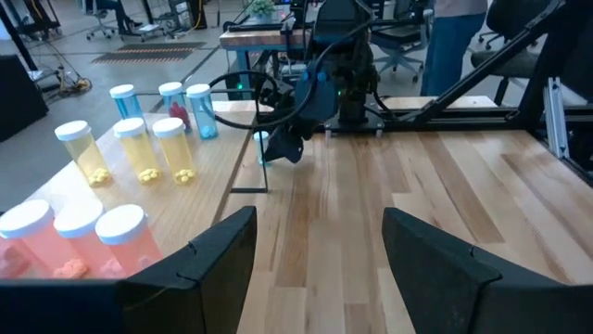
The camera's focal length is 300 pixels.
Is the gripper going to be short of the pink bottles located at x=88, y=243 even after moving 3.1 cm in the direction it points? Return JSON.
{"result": true}

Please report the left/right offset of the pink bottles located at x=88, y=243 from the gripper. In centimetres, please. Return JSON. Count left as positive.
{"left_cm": 13.7}

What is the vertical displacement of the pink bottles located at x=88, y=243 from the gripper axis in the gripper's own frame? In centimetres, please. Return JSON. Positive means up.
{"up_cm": -4.8}

